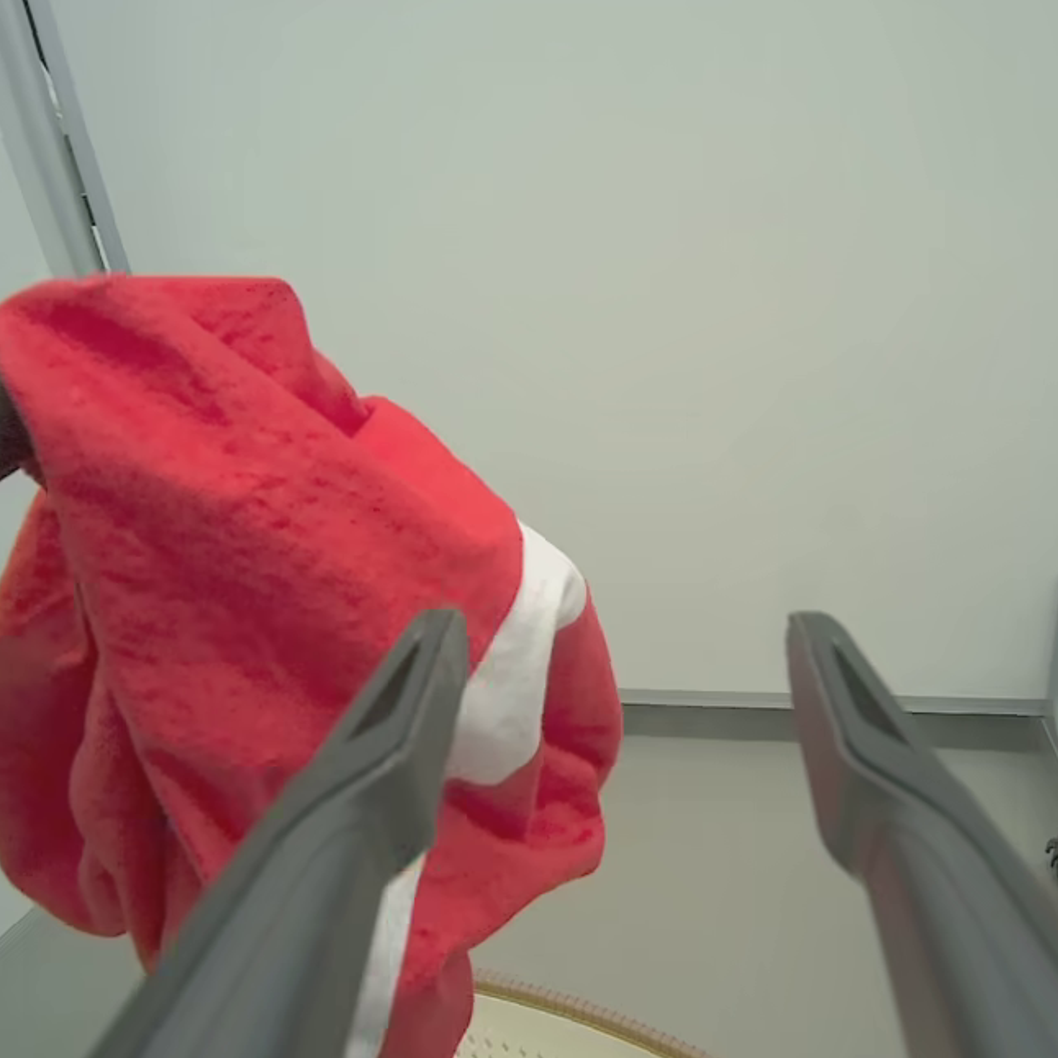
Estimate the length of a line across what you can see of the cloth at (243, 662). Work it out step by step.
Physical size ≈ 14.2 cm
Edge pixels: (51, 911), (425, 428)
Apparent size = √((425 − 51)² + (911 − 428)²) = 611 px
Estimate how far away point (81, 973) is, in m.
0.756
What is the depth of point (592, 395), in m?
0.799
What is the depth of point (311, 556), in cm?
16.6
